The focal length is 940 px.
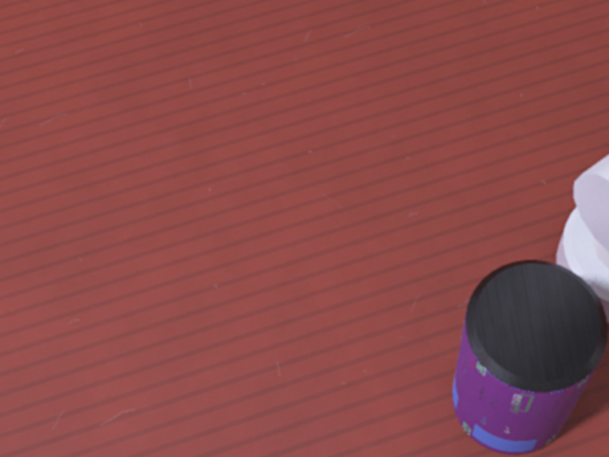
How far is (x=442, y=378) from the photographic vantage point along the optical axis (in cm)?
54.7

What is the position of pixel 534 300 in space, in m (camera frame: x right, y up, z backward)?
(0.108, -0.033, -0.435)

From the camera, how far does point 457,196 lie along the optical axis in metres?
0.602

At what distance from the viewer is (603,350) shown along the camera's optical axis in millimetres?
424

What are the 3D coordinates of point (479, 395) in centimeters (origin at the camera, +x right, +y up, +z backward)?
(8.6, -8.2, -46.0)

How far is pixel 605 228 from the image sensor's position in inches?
19.18

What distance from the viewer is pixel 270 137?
63.5 cm

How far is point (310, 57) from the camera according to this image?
66.3cm

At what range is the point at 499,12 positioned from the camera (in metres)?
0.668

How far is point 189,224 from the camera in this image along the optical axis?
60.9cm

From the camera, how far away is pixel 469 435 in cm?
52.5
